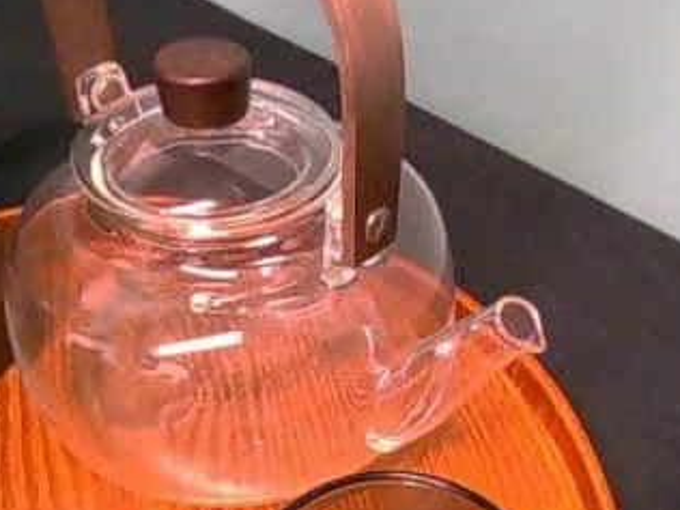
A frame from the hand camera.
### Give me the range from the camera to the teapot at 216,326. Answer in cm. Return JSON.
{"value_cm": 22.8}

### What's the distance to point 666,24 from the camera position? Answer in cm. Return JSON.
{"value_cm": 35.9}

